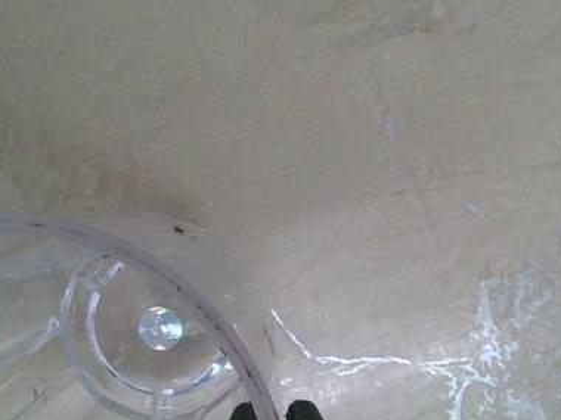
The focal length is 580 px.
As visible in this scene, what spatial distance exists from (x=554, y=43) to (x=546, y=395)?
0.132 meters

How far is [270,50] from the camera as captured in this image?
196mm

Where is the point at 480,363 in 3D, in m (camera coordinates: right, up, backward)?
(0.074, -0.057, -0.213)

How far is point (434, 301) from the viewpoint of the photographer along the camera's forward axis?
0.209 metres

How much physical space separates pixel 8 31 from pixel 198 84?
62 mm

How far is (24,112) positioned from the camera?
18.4cm

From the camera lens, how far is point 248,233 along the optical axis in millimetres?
197

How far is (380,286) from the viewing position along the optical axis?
206 mm

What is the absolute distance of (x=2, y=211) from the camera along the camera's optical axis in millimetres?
184

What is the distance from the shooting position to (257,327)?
192 millimetres

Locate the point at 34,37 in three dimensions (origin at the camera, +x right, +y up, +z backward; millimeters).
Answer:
(-79, 55, -184)

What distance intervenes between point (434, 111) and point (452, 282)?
0.062 metres

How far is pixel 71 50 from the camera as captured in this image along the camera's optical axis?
186 mm

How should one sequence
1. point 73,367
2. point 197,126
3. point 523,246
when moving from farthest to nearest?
point 523,246, point 197,126, point 73,367

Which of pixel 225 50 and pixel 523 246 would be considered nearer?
pixel 225 50

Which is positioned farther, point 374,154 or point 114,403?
point 374,154

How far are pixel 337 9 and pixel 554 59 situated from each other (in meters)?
0.083

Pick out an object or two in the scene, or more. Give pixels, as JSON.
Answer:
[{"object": "clear cup", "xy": [140, 341]}]
